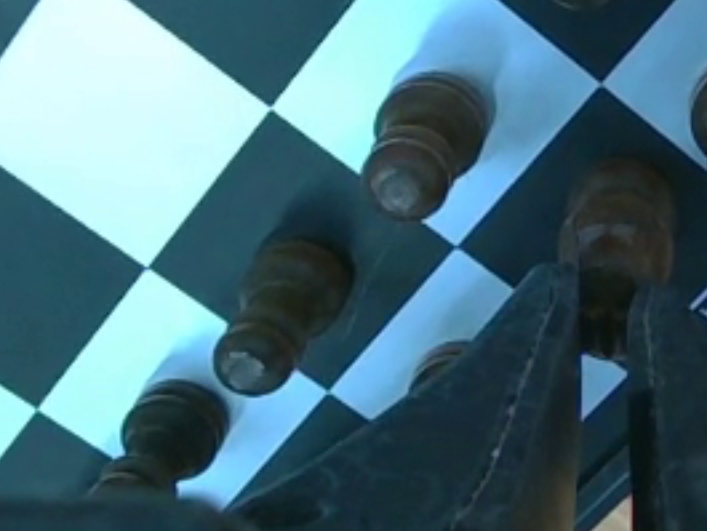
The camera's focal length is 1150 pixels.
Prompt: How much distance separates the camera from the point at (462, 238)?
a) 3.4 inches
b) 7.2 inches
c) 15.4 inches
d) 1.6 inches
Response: b) 7.2 inches

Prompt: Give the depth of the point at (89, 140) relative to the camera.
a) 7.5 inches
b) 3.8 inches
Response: a) 7.5 inches

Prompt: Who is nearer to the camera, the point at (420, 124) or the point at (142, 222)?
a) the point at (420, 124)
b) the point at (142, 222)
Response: a) the point at (420, 124)

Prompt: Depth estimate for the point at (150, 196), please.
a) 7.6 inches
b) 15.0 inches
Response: a) 7.6 inches

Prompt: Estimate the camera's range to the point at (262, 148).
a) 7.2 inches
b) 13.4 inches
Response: a) 7.2 inches

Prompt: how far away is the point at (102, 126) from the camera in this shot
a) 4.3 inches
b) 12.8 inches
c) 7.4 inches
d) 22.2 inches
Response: c) 7.4 inches

